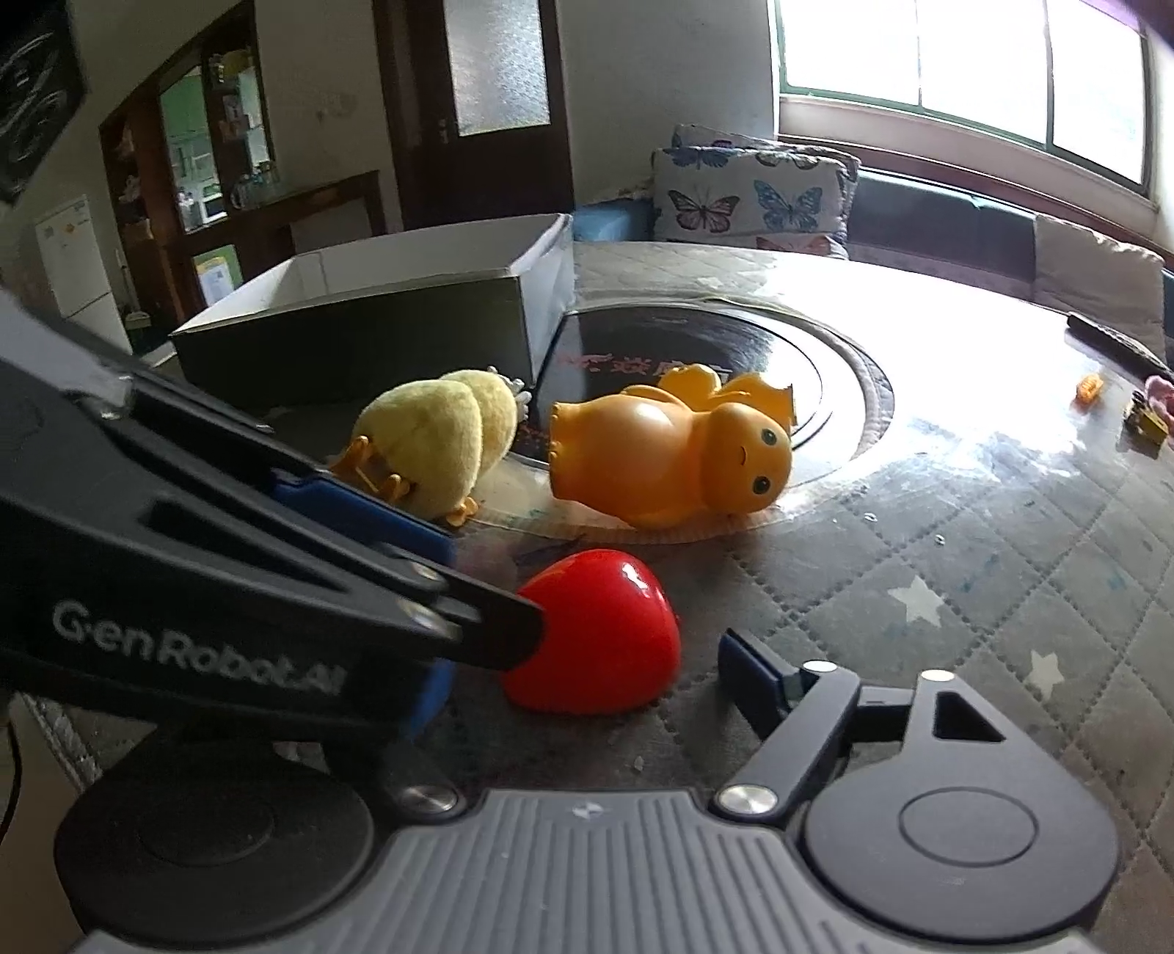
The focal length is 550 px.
Where should a robot be, left or right of the open box at pixel (367, 331), to push it away from the side edge of the picture it's nearest? Left.
If a card slides sideways across the lens and the orange plastic duck is still visible after the yellow plush chick is hidden, which side did the card come from, right or left? Left.
To widen the gap between the yellow plush chick and the orange plastic duck by nudging only the orange plastic duck, which side of the orange plastic duck do you touch, left or right, in the camera's view? Left.
